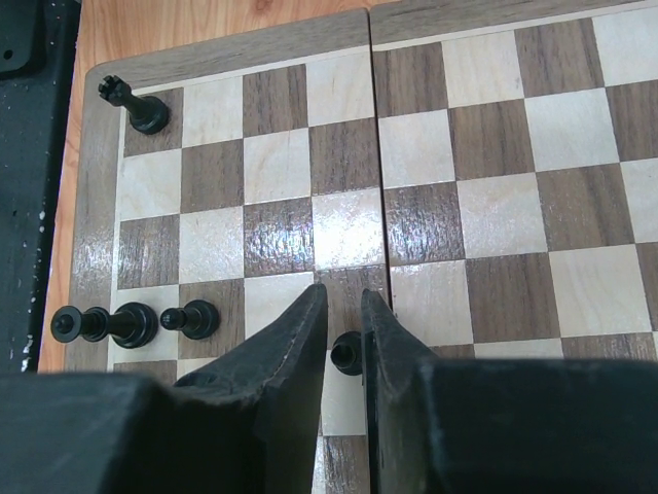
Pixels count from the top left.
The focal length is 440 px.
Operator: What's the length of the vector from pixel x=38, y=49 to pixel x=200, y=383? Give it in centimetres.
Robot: 27 centimeters
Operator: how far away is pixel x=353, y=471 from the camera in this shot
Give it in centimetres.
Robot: 16 centimeters
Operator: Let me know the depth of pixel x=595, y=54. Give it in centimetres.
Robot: 16 centimeters
